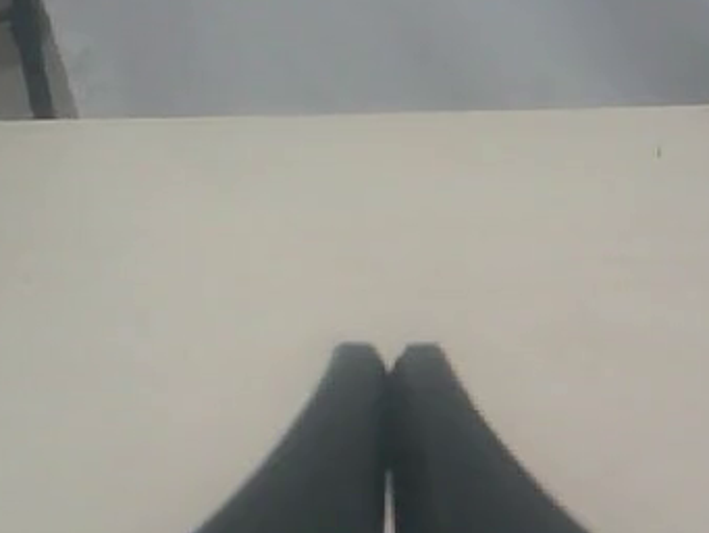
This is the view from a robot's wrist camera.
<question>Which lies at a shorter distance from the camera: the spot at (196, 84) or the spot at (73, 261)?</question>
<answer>the spot at (73, 261)</answer>
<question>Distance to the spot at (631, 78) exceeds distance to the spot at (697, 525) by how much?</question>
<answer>58.0 centimeters</answer>
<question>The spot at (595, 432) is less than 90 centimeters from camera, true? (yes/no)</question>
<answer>yes</answer>
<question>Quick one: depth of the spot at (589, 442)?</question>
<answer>42.1 centimeters</answer>
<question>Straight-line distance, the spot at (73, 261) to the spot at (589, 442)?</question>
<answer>28.8 centimeters</answer>
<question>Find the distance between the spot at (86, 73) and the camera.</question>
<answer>102.6 centimeters</answer>
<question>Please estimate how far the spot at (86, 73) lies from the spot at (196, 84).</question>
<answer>11.5 centimeters</answer>
